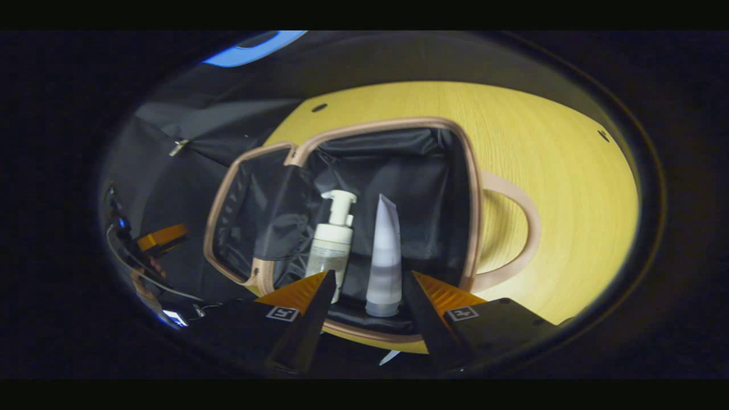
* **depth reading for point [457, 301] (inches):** 3.4
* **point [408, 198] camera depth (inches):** 8.4
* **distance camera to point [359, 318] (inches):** 6.1
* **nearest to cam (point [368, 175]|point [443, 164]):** point [443, 164]
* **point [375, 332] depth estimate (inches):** 5.3
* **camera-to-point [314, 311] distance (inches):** 3.5
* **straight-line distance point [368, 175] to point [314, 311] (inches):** 8.0
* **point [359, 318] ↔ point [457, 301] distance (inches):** 4.5
